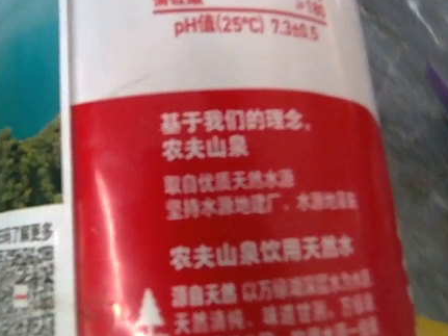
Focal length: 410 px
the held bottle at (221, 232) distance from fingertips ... 0.049 meters.
